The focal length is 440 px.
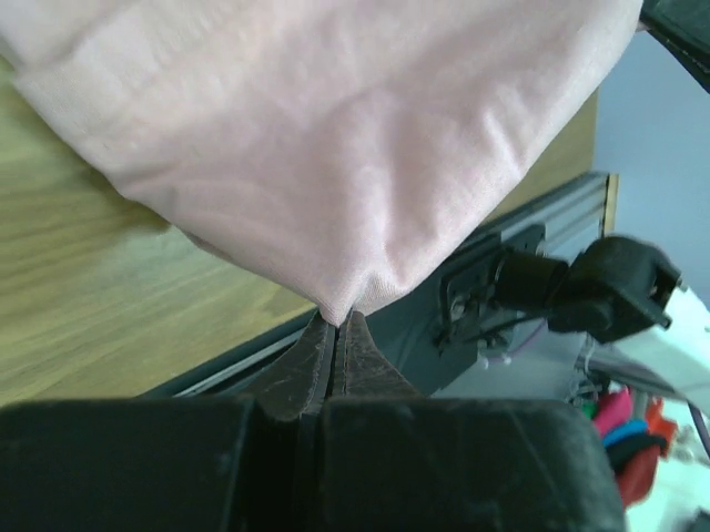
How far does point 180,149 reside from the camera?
7.47 inches

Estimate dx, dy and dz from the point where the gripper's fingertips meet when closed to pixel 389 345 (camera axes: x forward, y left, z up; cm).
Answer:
(20.7, -3.2, -4.4)

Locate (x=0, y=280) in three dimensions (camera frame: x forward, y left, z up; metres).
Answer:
(0.172, 0.143, -0.003)

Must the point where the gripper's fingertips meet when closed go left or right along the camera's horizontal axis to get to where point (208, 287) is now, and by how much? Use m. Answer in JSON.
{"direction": "left", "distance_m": 0.076}

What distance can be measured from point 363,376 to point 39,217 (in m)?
0.165

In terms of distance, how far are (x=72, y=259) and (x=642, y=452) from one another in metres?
0.839

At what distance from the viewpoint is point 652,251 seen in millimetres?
367

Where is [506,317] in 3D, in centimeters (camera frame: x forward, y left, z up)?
(47.7, -16.3, -5.0)

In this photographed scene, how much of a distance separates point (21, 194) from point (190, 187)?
0.215 feet

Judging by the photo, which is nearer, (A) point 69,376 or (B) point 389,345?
(A) point 69,376

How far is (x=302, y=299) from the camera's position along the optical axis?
0.286 m

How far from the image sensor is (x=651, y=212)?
0.621m

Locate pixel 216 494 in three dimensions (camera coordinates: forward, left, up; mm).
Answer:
(34, 11, -18)

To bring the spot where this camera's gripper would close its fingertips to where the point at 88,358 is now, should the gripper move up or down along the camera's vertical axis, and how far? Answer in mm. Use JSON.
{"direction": "down", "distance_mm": 24}

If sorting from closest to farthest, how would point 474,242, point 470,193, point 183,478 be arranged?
1. point 183,478
2. point 470,193
3. point 474,242

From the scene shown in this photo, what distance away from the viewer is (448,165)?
16.1 cm

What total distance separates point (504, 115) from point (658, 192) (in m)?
0.570

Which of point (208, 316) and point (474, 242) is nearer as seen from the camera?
point (208, 316)

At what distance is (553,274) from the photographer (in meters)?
0.399

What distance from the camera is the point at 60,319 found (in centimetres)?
19.0

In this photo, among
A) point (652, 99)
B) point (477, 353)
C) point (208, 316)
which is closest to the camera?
point (208, 316)

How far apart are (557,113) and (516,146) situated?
0.086ft

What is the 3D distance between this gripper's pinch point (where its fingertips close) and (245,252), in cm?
4.1

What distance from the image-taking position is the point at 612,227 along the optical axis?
66.7 centimetres

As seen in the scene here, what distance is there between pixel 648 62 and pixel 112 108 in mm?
641

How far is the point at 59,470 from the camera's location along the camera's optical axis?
0.031 meters

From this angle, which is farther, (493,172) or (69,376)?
(69,376)
